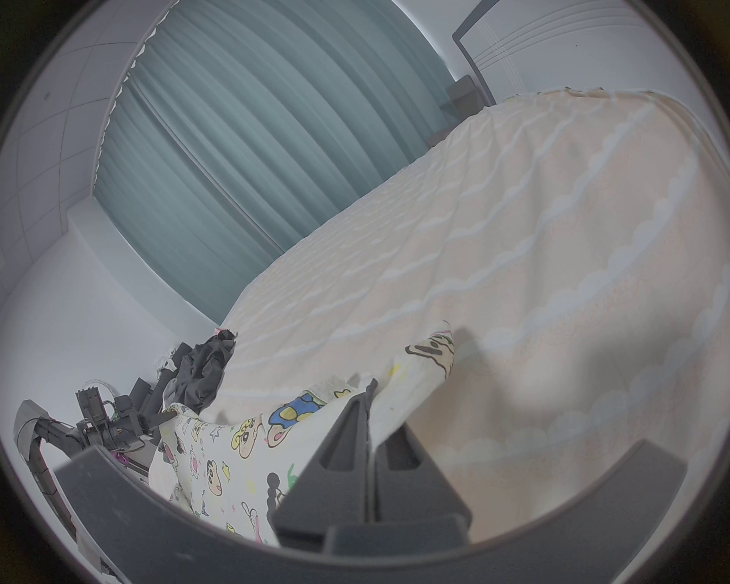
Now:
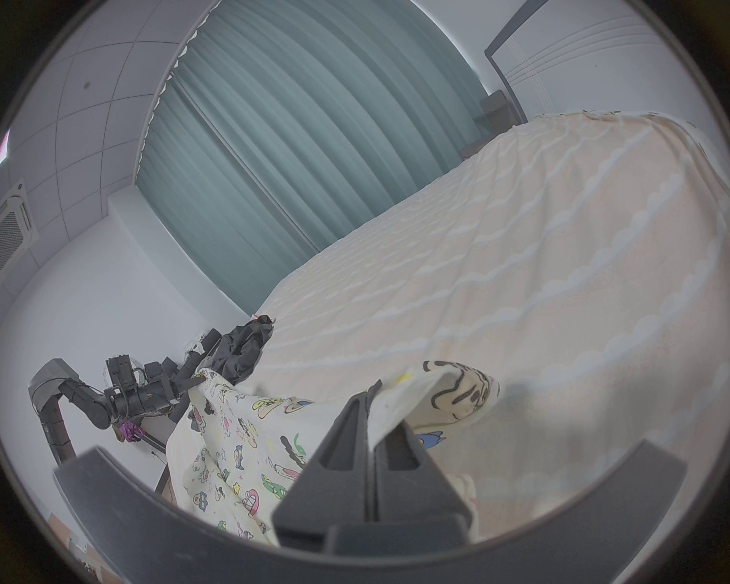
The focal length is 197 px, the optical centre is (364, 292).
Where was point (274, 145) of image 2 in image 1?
[230, 141]
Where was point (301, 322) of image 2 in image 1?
[261, 338]
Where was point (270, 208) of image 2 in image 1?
[229, 210]
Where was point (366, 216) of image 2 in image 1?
[330, 212]
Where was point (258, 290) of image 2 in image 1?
[225, 297]
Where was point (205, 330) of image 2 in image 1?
[174, 345]
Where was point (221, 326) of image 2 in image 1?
[189, 339]
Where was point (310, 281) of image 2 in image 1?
[271, 288]
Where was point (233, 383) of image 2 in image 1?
[198, 412]
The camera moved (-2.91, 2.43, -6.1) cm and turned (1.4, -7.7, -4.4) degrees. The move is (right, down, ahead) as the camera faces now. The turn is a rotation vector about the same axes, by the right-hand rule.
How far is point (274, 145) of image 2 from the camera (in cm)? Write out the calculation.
Same point in image 1: (230, 141)
Lens distortion: too large to triangulate
Estimated depth ≈ 119.5 cm
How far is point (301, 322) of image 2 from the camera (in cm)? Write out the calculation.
Same point in image 1: (261, 338)
Lens distortion: too large to triangulate
Estimated depth ≈ 56.6 cm
